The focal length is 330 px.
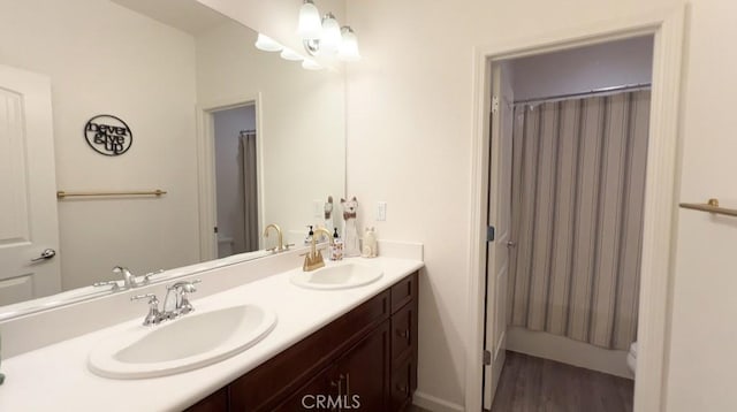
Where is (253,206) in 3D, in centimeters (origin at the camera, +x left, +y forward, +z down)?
(58, 166, 0)

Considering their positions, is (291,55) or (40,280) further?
(291,55)

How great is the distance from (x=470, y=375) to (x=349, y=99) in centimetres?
177

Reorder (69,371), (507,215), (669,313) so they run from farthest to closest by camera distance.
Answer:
(507,215)
(669,313)
(69,371)

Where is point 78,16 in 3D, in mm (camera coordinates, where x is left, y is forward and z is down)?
(895, 1018, -585)

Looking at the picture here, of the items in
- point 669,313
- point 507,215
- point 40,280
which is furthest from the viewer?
point 507,215

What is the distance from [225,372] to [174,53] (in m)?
1.16

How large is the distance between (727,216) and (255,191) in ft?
5.90

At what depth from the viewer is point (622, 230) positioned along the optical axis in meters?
2.22

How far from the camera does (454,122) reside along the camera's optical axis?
1773 mm

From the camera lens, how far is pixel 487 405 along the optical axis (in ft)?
6.23

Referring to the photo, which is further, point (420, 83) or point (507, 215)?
point (507, 215)

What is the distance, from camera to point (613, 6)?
1.41 metres

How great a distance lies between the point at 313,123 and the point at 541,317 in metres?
2.18

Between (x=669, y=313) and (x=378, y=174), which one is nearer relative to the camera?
(x=669, y=313)

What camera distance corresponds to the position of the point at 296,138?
1973mm

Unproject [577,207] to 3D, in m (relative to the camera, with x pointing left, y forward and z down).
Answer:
(-1.49, 2.35, 0.01)

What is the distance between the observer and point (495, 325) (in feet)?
6.46

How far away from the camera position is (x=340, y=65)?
2080mm

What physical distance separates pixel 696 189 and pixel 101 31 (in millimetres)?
2131

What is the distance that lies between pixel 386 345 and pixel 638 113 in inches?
85.5

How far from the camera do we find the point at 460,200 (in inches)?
70.2

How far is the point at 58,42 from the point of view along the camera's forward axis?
3.19 feet
